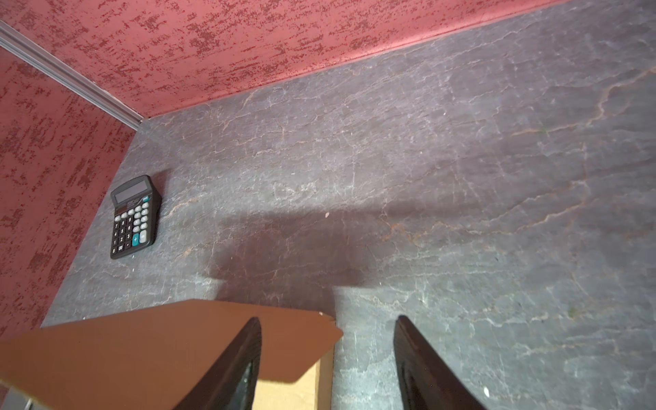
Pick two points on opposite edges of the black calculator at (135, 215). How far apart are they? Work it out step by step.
Actual size: about 14.9 cm
Edge pixels: (135, 251), (136, 177)
Apparent size = sqrt((136 - 135)^2 + (251 - 177)^2) = 74 px
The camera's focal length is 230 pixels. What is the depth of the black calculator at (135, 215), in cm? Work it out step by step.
Distance from the camera = focal length * actual size / apparent size = 230 * 14.9 / 74 = 46.3 cm
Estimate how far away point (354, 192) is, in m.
0.326
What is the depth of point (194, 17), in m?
0.424
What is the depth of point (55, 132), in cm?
58.2
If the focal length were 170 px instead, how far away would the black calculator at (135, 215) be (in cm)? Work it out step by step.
Distance from the camera = focal length * actual size / apparent size = 170 * 14.9 / 74 = 34.2 cm
